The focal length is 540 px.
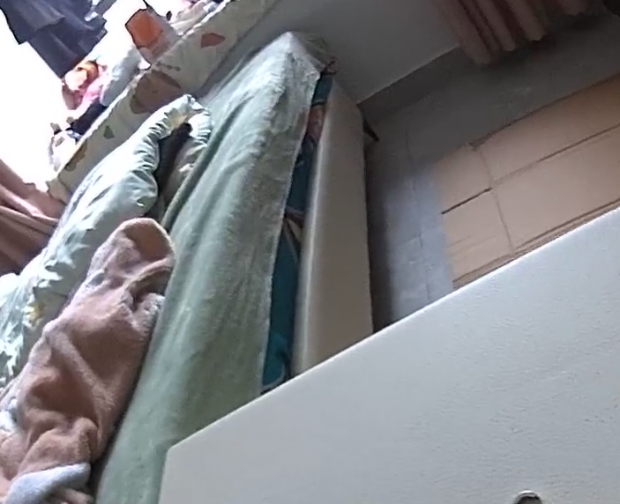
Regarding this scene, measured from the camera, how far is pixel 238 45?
1635 mm

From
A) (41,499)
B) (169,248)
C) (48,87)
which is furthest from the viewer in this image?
(48,87)

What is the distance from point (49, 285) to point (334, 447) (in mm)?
831

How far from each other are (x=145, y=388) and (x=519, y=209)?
0.785 meters

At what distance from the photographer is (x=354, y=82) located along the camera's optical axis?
170.7 cm

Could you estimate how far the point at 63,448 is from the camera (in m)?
0.495

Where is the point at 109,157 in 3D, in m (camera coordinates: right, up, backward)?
(-0.433, 0.221, -1.107)

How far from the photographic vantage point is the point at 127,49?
2264mm

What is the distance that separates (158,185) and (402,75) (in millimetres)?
1024

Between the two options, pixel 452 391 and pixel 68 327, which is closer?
pixel 452 391

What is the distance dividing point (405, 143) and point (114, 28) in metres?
1.654

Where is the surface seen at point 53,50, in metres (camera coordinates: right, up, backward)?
(-1.091, 0.884, -1.976)

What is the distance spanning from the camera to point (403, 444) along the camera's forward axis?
25.4cm

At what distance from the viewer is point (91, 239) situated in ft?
2.890

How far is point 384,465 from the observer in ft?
0.832

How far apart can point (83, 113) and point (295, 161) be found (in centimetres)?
165.8

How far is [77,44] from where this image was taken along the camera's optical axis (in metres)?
2.033

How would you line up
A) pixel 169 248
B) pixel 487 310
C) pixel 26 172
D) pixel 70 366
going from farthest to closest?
pixel 26 172, pixel 169 248, pixel 70 366, pixel 487 310

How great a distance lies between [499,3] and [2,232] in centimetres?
189.4

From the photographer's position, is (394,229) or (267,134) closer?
(267,134)

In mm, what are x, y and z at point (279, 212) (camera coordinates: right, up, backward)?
(-49, 62, -852)

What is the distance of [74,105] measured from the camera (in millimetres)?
2438

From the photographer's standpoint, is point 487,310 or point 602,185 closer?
point 487,310
